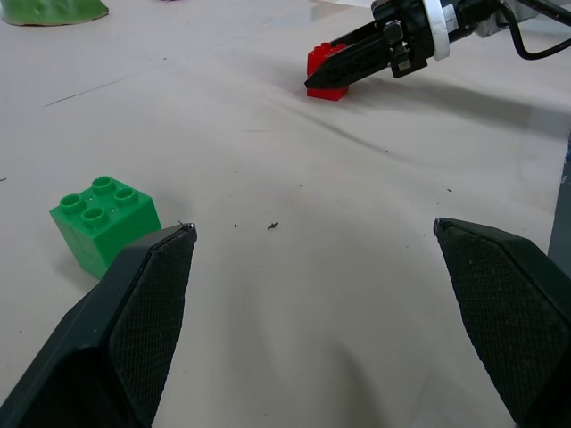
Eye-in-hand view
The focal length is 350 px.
Who's closer to the camera, the green cube near x=102, y=218 or point x=366, y=151? Answer in JSON. -> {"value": "green cube near x=102, y=218"}
Which would the camera see as farther away: point x=402, y=378 or point x=150, y=69? Answer in JSON. -> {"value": "point x=150, y=69"}
How much distance separates the camera from point x=367, y=32, in mm? Answer in JSON. -> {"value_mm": 303}
If you measured straight from point x=402, y=378 to the green cube near x=102, y=218 with a ruler, what would you get, in mm? Answer in JSON. -> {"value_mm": 134}
Camera distance of point x=163, y=325, in mm? Answer in JSON. -> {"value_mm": 75}
Is point x=251, y=77 nearer to the camera than point x=431, y=157, or the other way round? Answer in JSON. -> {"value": "point x=431, y=157"}
